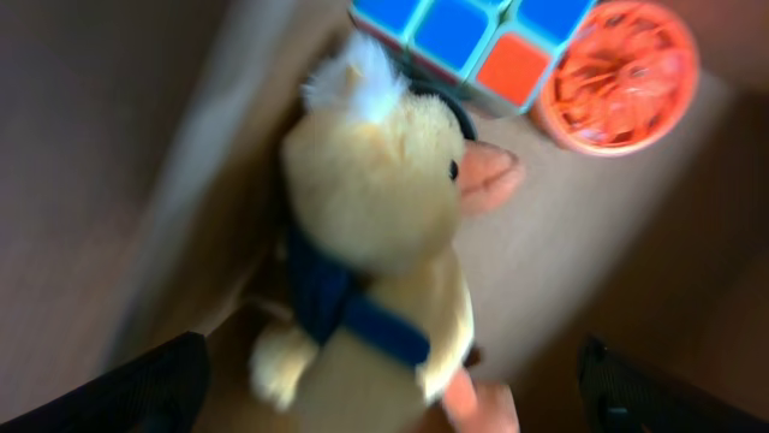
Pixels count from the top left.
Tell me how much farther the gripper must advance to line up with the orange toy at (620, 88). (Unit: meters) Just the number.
0.073
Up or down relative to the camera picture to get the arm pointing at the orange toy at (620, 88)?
up
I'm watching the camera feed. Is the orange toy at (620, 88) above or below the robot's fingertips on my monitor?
above
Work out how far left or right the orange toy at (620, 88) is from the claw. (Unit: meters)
right 0.083
